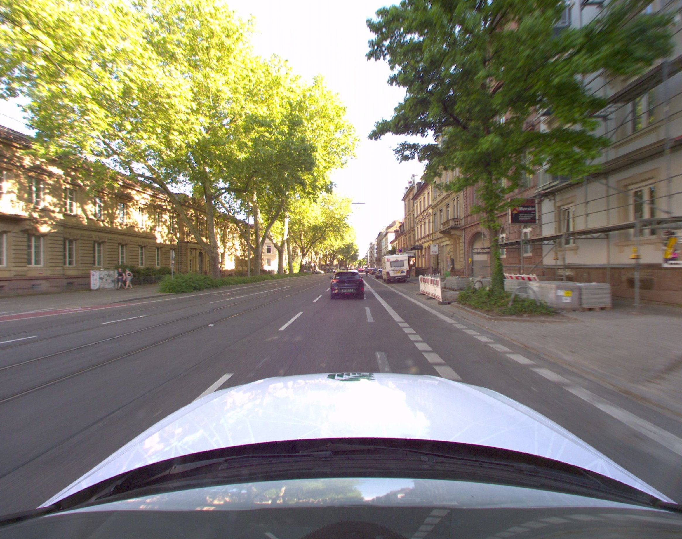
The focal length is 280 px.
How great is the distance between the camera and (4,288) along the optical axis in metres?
19.4

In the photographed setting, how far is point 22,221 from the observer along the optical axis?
1985cm

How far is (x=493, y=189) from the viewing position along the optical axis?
8.91 meters

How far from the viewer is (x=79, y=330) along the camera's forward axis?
7.70 meters

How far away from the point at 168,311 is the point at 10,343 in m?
4.57

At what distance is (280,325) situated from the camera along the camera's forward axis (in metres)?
7.68

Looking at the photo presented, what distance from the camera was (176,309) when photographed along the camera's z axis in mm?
11495

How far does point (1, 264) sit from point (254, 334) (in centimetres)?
2460

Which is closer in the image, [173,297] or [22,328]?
[22,328]

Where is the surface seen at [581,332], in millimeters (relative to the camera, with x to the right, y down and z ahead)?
(5124, 1324, 5933)

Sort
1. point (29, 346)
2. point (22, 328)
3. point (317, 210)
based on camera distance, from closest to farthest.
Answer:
point (29, 346)
point (22, 328)
point (317, 210)

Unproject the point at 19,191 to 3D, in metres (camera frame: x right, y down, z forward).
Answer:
(-22.22, -5.34, 20.02)

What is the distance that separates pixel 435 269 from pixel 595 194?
23.5m

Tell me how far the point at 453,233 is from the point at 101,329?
925 inches

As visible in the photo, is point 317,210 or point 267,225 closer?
point 267,225

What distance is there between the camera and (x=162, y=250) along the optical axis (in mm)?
34562

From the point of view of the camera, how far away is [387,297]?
15.2 m

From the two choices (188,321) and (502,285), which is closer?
(188,321)

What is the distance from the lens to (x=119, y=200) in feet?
93.6

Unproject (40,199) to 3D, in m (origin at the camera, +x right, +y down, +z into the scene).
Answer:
(-22.46, -5.17, 21.65)

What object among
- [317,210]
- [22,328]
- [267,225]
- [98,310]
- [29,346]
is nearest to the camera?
[29,346]

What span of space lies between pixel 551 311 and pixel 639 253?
176 inches

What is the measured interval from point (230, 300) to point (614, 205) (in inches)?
649
